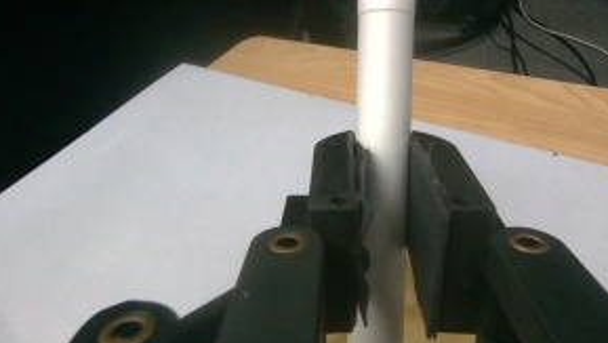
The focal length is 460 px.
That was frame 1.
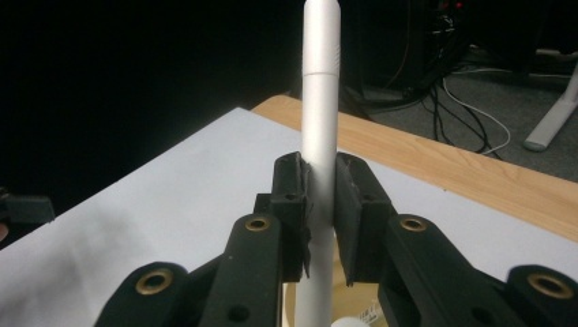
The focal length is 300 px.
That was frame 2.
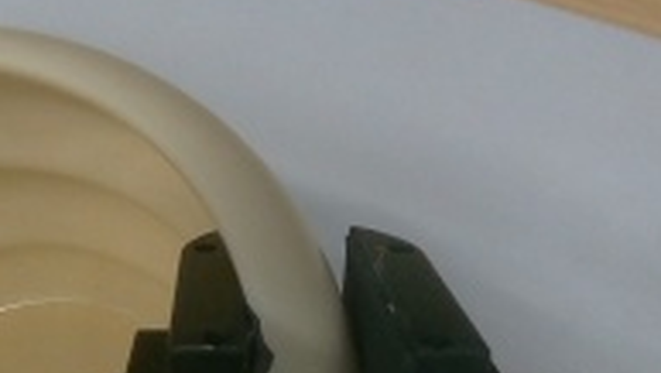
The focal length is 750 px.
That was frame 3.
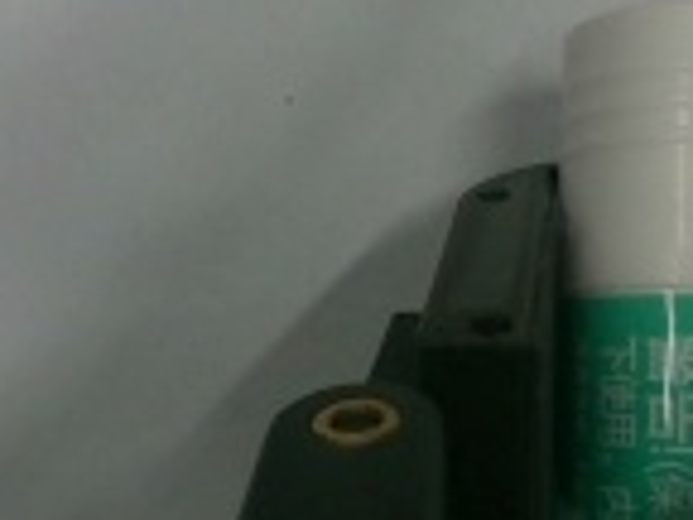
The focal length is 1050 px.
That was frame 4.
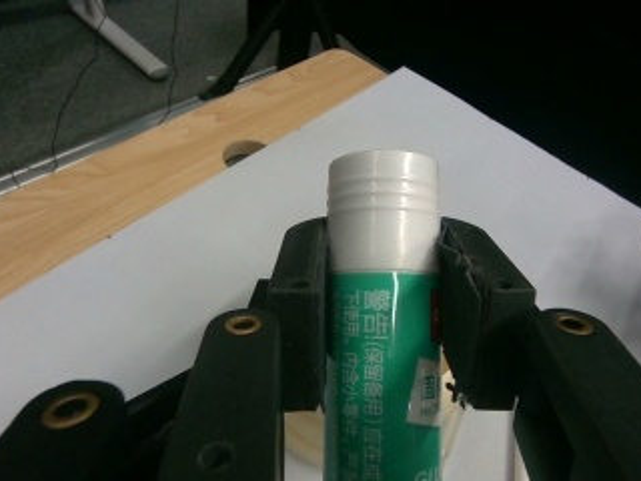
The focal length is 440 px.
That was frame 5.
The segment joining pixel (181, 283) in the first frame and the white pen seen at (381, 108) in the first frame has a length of 9.0 inches.
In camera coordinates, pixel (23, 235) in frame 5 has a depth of 12.7 inches.
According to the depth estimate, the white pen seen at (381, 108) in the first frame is 3.4 inches from the camera.
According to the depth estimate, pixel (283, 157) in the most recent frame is 15.5 inches from the camera.
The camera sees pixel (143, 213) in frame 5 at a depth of 13.9 inches.
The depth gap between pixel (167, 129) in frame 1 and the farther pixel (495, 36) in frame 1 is 42.5 inches.
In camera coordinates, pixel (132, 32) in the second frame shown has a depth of 19.7 inches.
